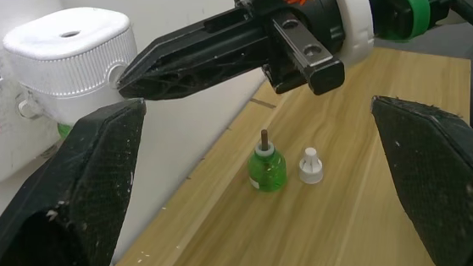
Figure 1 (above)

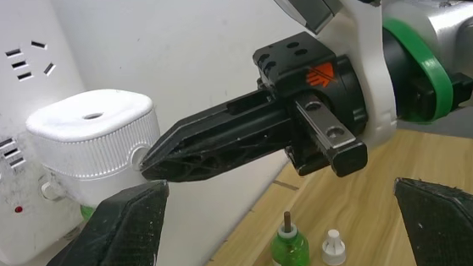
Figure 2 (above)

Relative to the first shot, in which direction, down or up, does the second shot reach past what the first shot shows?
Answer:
up
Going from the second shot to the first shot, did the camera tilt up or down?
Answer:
down
